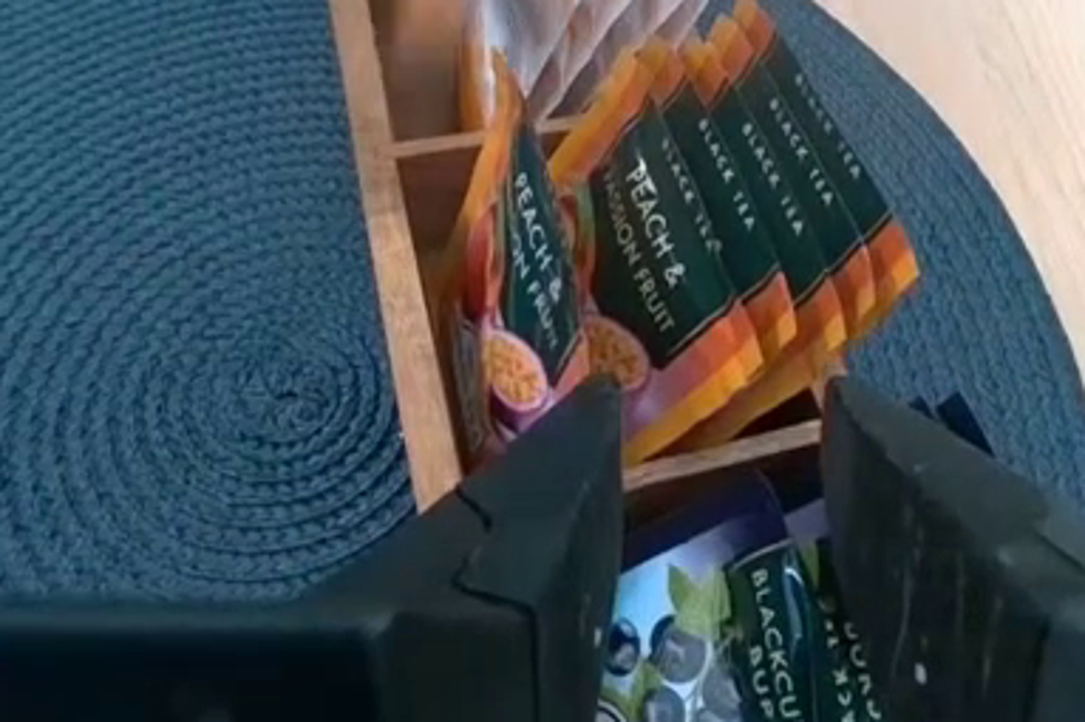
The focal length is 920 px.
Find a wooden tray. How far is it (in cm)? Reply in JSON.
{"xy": [412, 154], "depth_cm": 18.6}
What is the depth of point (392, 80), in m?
0.200
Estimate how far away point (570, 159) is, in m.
0.187
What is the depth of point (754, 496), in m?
0.159
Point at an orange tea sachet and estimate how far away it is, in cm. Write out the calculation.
Location: (672, 338)
Opposite edges: (586, 111), (699, 419)
Apparent span = √((699 - 586)² + (419 - 111)²) = 328 px
Physical span ≈ 6.3 cm
Distance from the camera = focal length · physical span / apparent span = 920 · 6.3 / 328 = 17.7 cm
